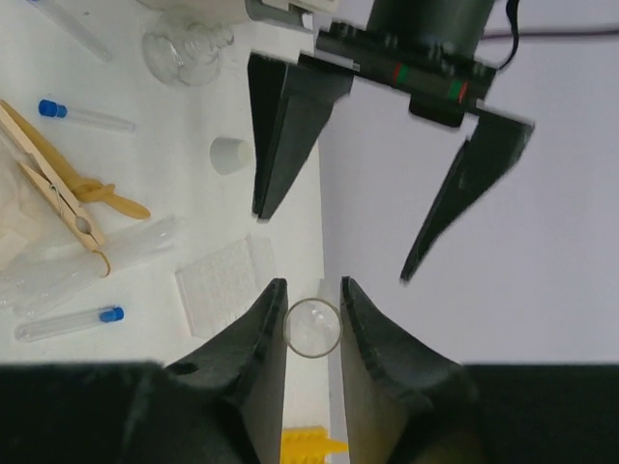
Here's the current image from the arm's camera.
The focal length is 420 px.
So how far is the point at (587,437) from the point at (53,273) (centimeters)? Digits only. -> 37.9
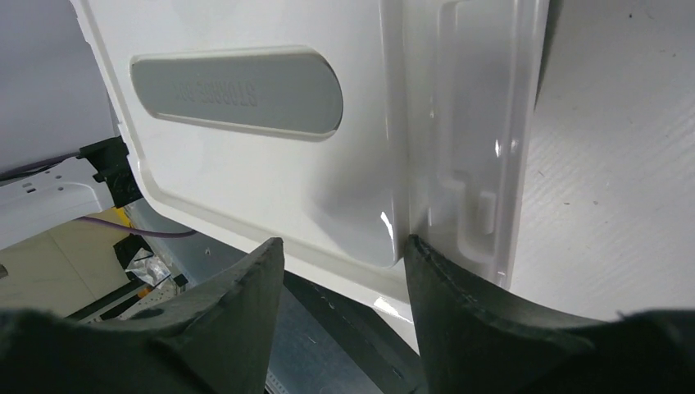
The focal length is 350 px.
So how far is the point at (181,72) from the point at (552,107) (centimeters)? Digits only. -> 22.1
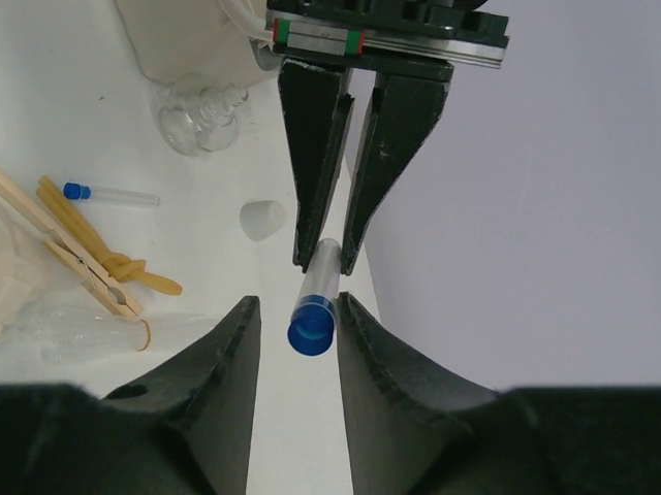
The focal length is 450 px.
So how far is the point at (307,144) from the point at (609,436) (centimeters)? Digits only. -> 14.4
